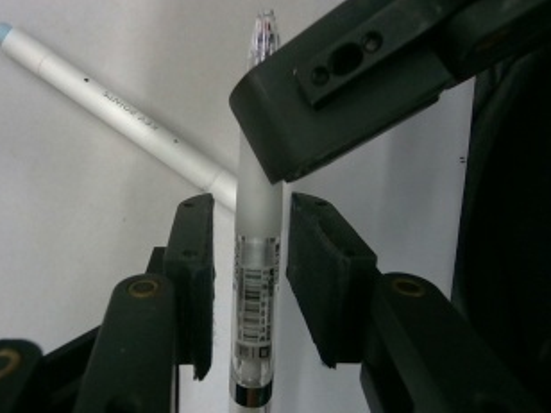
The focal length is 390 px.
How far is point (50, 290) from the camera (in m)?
0.17
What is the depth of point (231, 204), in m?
0.16
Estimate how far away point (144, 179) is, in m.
0.17
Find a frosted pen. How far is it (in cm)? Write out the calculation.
Position in the image: (24, 49)
Edges: (109, 126), (125, 102)
Size in pixels = √((125 - 109)² + (126 - 102)²) = 29 px
Physical size ≈ 1.2 cm
Depth = focal length × physical size / size in pixels = 390 × 1.2 / 29 = 16.1 cm
